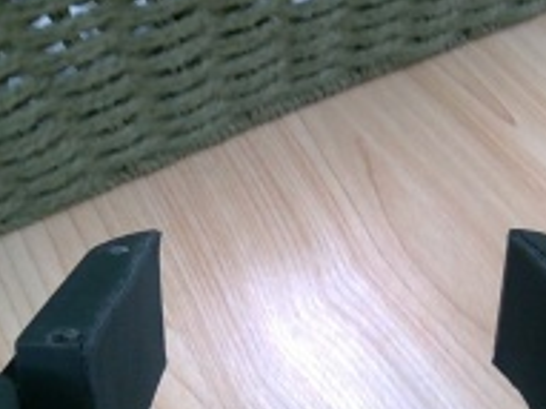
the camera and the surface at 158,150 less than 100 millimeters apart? No.
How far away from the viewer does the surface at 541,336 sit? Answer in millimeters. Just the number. 88
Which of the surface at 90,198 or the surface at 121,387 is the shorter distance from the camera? surface at 121,387
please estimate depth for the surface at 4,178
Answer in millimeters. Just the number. 193
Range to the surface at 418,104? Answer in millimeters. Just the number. 249
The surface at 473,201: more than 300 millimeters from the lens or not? No.
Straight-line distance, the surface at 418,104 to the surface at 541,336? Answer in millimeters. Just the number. 172
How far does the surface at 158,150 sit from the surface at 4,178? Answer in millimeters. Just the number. 52
